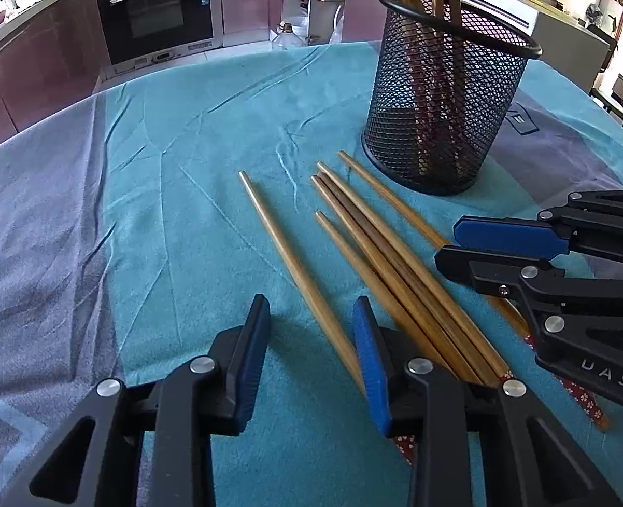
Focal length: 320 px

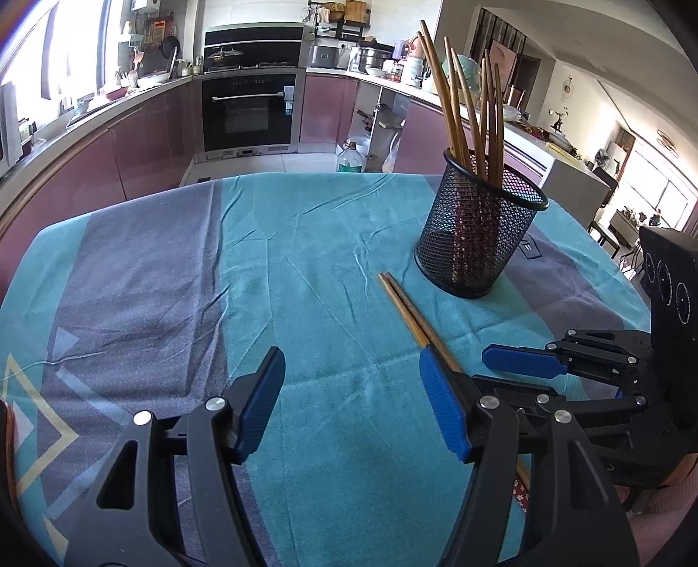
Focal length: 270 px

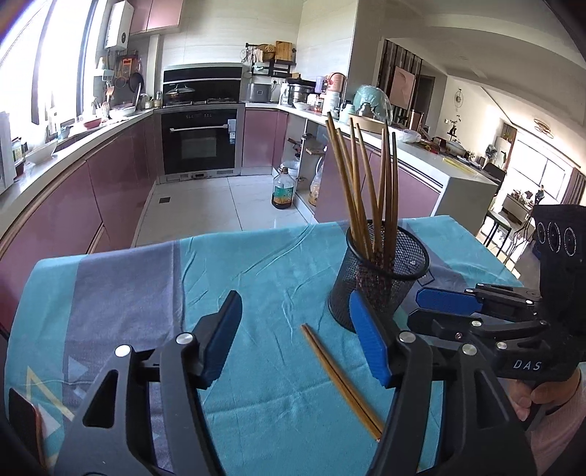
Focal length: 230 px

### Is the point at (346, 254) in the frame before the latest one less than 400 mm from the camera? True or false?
true

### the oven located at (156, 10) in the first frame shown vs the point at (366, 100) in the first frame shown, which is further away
the oven located at (156, 10) in the first frame shown

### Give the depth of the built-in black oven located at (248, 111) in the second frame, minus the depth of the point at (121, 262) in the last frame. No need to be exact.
1451 mm

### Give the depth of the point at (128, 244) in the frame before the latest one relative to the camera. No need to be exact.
182 mm

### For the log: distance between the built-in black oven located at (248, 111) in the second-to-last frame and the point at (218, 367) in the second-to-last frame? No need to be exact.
2237 mm

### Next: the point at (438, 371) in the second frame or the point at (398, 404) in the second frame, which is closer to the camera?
the point at (438, 371) in the second frame

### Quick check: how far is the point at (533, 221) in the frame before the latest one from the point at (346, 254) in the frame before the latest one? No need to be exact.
326 mm

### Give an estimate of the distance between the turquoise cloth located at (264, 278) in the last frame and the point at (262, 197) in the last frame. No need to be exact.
1773 mm

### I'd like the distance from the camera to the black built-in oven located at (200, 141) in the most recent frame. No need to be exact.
1944 mm

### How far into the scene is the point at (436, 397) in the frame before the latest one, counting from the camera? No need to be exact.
94 mm

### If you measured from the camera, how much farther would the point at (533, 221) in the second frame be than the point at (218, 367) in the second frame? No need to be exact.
210 mm

